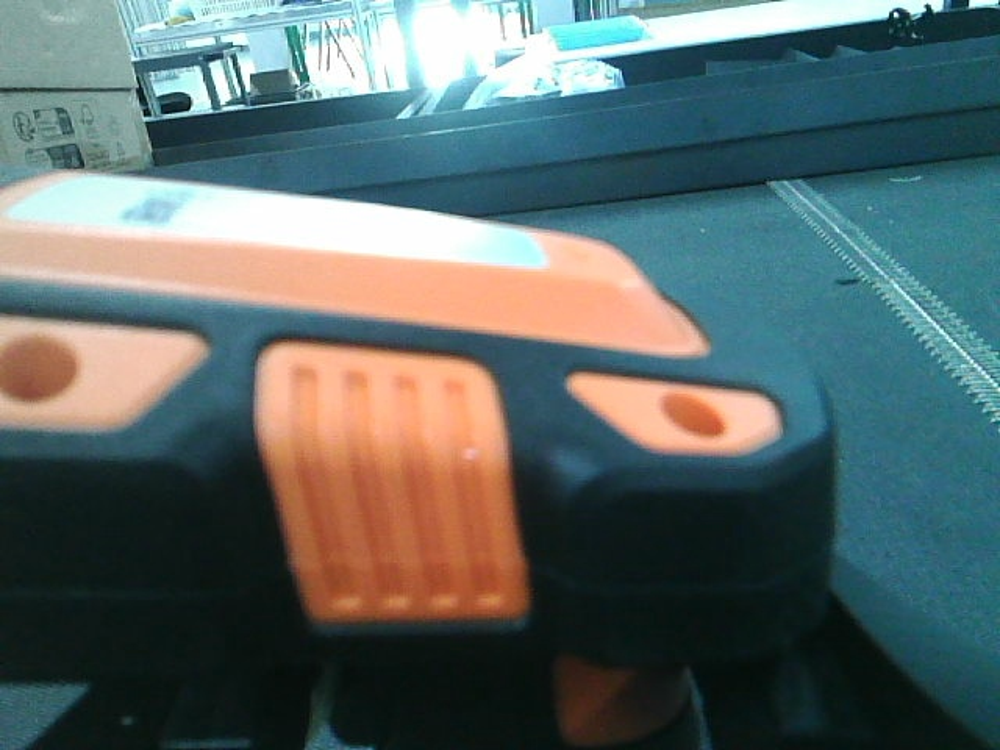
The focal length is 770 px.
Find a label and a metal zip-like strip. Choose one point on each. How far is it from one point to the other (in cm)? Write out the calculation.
Label: pixel (185, 210), depth ≈ 8.1 cm
Metal zip-like strip: pixel (966, 358), depth ≈ 38.1 cm
Gap in the image plane ≈ 26.0 cm
Depth gap = 38.1 − 8.1 = 30.0 cm
Total distance = √(gap in the image plane² + depth gap²) = √(26.0² + 30.0²) = 39.7 cm
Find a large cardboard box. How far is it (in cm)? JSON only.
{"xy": [71, 116], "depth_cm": 82.6}
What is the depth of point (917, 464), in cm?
31.8
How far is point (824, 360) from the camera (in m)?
0.401
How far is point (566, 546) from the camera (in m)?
0.063
